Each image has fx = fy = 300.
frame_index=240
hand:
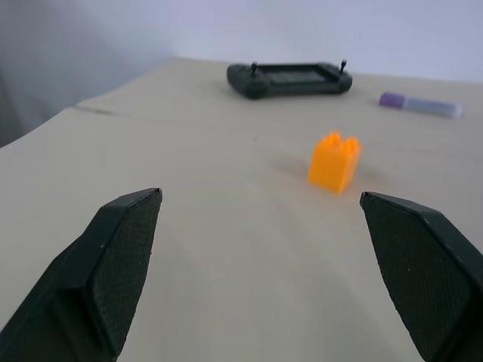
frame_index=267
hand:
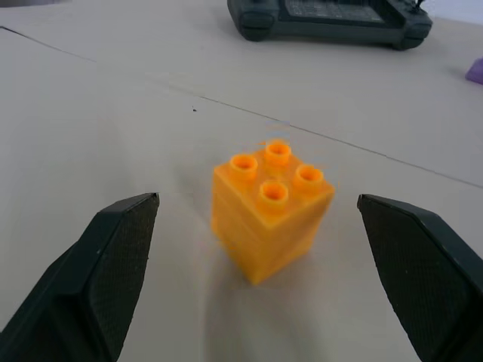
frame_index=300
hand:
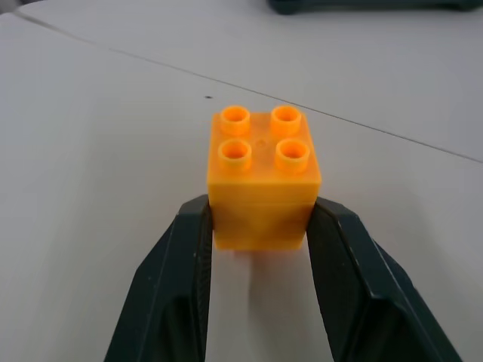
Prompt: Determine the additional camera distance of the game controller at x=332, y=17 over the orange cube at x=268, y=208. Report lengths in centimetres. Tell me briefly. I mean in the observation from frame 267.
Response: 21.5 centimetres behind.

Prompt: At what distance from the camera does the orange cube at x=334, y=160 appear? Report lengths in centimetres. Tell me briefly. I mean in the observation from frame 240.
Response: Its depth is about 24.7 centimetres.

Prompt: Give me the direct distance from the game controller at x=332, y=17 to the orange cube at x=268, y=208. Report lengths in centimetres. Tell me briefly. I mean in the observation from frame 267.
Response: Roughly 29.7 centimetres.

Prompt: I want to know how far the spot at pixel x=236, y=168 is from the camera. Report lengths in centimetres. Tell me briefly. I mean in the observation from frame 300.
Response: Approximately 8.1 centimetres.

